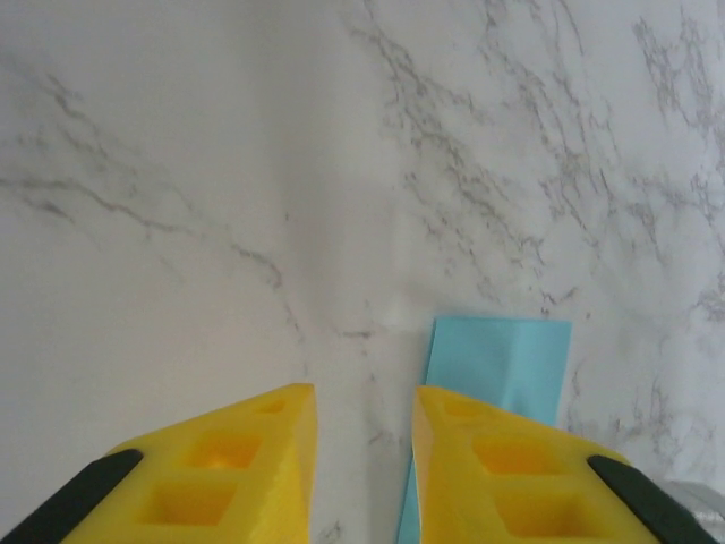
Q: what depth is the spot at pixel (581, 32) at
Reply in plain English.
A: The spot at pixel (581, 32) sits about 19.7 centimetres away.
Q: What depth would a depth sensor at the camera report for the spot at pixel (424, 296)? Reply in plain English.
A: Estimated at 16.1 centimetres.
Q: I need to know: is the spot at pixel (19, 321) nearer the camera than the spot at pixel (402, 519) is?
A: yes
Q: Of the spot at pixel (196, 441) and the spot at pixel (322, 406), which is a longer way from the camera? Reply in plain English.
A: The spot at pixel (322, 406) sits farther back.
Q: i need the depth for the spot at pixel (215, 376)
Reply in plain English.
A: The camera is 12.1 centimetres from the spot at pixel (215, 376).
